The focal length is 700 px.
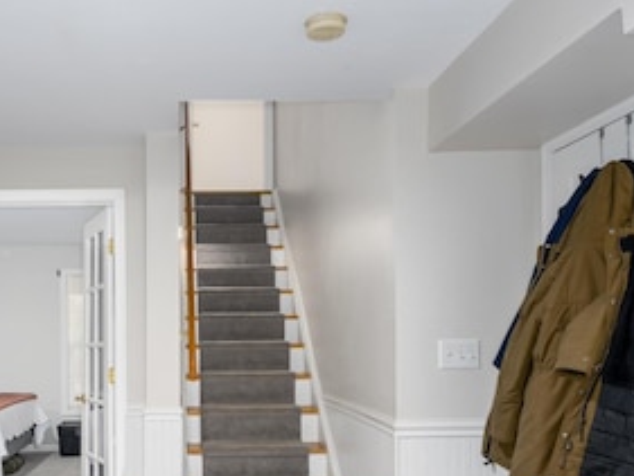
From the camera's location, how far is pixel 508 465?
8.10ft

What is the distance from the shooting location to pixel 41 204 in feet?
12.0

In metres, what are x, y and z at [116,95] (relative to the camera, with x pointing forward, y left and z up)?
(2.99, 0.87, 0.61)

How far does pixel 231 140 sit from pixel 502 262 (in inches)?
167

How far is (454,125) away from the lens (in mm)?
2874

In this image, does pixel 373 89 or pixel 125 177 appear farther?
pixel 125 177

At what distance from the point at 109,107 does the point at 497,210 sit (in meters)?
1.73

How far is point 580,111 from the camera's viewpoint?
9.02ft

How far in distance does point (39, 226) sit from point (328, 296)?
3198 mm

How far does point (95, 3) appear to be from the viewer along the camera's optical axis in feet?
7.19

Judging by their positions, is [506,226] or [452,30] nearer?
[452,30]

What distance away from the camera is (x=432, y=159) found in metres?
3.13

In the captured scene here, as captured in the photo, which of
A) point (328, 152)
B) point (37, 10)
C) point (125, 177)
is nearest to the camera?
point (37, 10)

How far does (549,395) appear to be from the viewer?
2.25 m

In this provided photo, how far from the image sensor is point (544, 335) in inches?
93.8

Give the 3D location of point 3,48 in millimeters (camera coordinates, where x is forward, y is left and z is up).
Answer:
(2451, 1127, 684)

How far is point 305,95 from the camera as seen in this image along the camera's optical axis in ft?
10.4

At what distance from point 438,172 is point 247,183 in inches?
153

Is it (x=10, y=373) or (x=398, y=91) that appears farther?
(x=10, y=373)

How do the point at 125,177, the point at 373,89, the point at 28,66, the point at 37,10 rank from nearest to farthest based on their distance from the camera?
the point at 37,10
the point at 28,66
the point at 373,89
the point at 125,177

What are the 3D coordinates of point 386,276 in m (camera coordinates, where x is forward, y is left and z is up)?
(3.14, -0.28, -0.18)

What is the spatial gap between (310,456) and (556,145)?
6.95 feet

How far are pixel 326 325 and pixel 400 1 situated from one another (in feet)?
7.57
